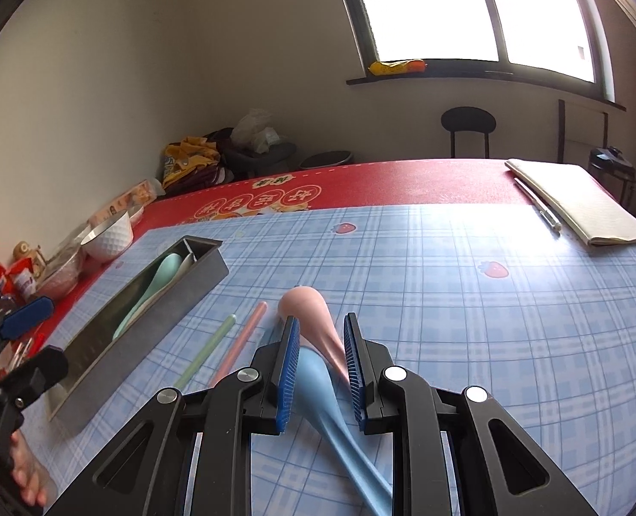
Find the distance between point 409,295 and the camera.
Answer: 21.0 centimetres
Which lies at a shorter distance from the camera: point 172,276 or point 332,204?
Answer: point 172,276
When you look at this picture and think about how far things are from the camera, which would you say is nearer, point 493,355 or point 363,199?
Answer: point 493,355
